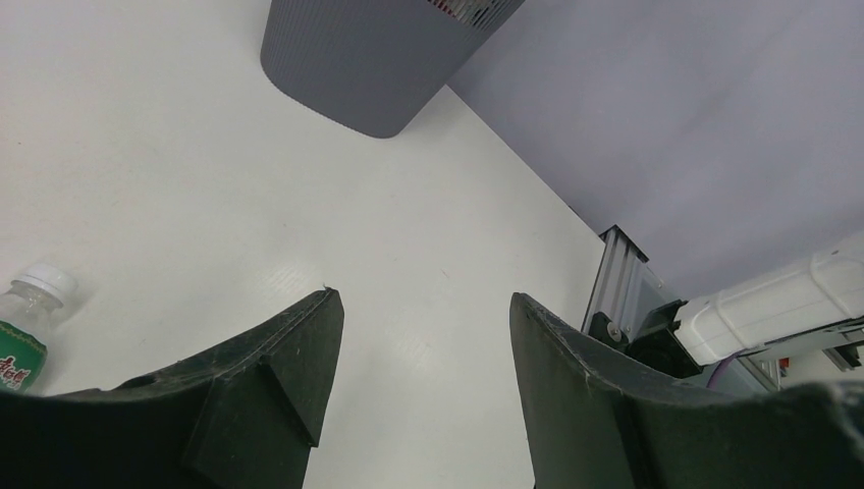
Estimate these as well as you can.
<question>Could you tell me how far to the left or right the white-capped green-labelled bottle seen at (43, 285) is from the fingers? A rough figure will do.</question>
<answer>left 0.25 metres</answer>
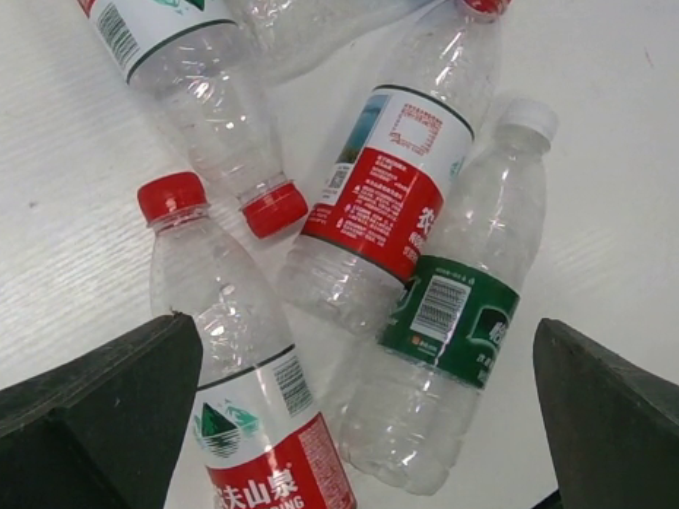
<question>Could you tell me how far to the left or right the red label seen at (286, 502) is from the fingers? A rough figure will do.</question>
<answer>left 0.04 metres</answer>
